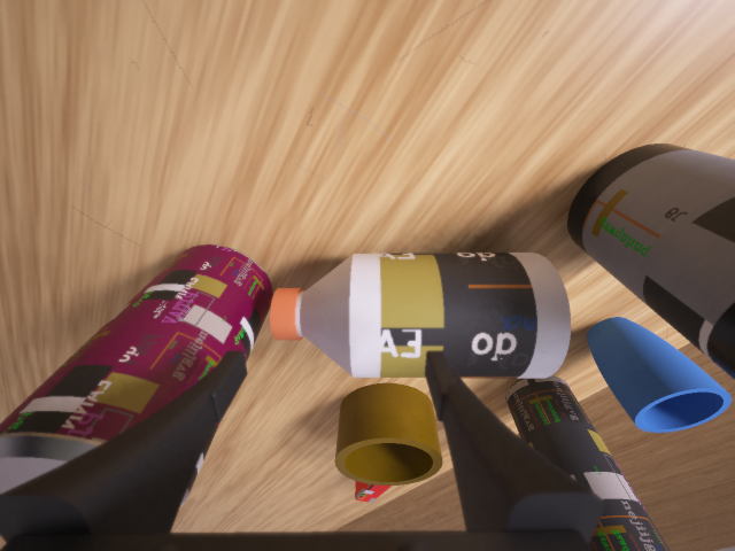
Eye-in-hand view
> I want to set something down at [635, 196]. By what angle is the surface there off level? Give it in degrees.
approximately 90 deg
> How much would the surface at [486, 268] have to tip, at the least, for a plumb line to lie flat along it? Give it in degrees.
approximately 7 deg
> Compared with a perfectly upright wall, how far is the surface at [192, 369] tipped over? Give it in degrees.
approximately 0 deg
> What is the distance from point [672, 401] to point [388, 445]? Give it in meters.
approximately 0.227 meters
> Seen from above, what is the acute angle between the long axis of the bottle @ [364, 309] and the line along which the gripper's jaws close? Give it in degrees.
approximately 1 deg
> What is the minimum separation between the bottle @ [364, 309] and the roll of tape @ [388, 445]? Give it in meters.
approximately 0.082 meters
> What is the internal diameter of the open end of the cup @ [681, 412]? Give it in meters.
approximately 0.040 meters
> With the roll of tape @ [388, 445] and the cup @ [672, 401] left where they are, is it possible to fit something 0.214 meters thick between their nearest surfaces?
no
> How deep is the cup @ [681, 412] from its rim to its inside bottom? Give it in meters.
approximately 0.060 meters
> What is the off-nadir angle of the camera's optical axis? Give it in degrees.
approximately 35 deg
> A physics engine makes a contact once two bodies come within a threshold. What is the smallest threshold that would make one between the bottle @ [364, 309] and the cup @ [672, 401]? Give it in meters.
approximately 0.068 meters
